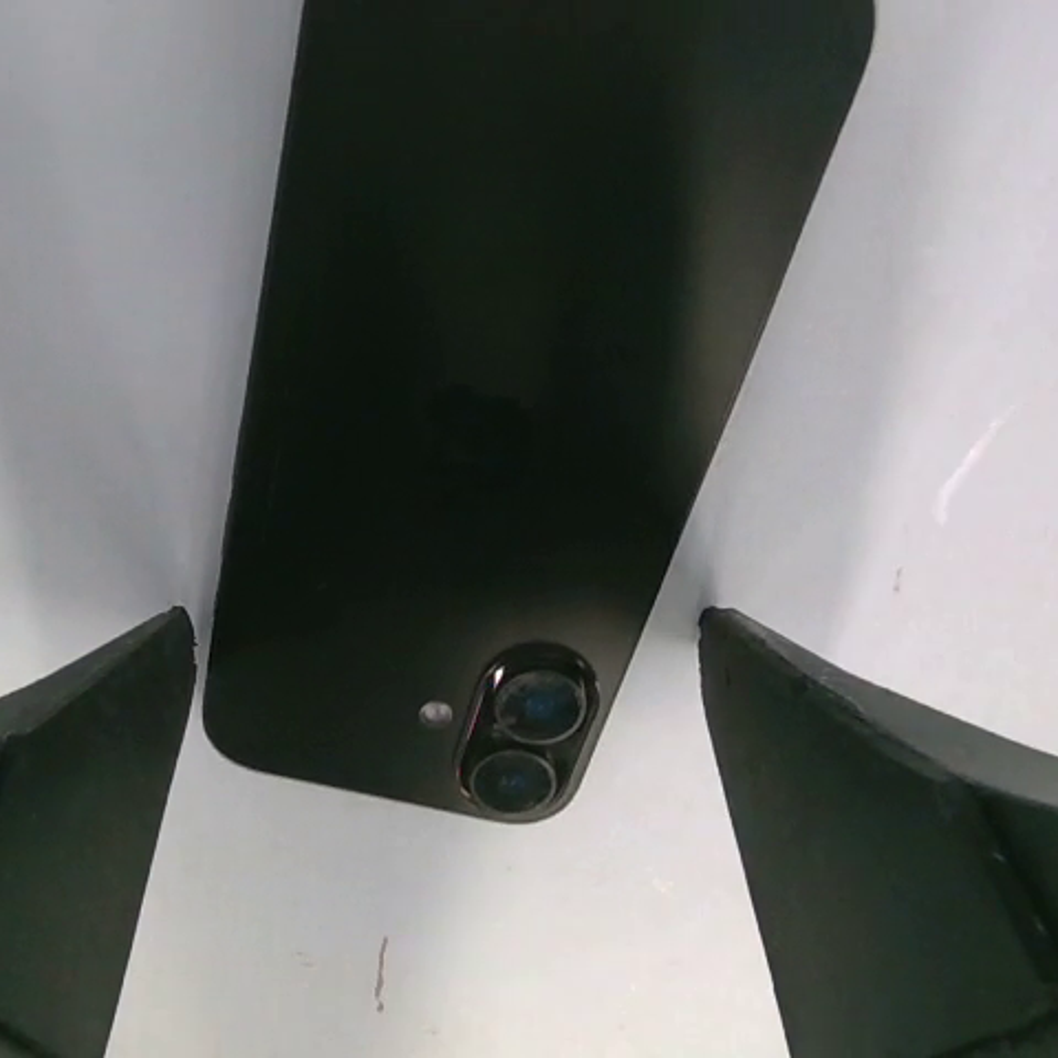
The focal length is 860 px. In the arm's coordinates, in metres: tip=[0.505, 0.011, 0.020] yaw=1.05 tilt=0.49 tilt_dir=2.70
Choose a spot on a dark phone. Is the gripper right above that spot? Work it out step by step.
Dark phone: pixel (541, 210)
Spot straight below the gripper: (447, 635)
Gap right in the image ≈ 0.014 m
Gap up in the image ≈ 0.069 m
Image right, in the arm's axes = (cos(yaw), sin(yaw)) = (cos(1.05), sin(1.05)) = (0.498, 0.867)
Image up, in the arm's axes = (-sin(yaw), cos(yaw)) = (-0.867, 0.498)
Move = gap right × image right + gap up × image up = 0.014 × (0.498, 0.867) + 0.069 × (-0.867, 0.498) = (-0.053, 0.046) m
Target = tip + move = (0.505, 0.011) + (-0.053, 0.046) = (0.452, 0.057) m
Length of the move = √((-0.053)² + 0.046²) = 0.070 m
Lined up (within 0.02 m)? 0.070 ≥ 0.02, so no
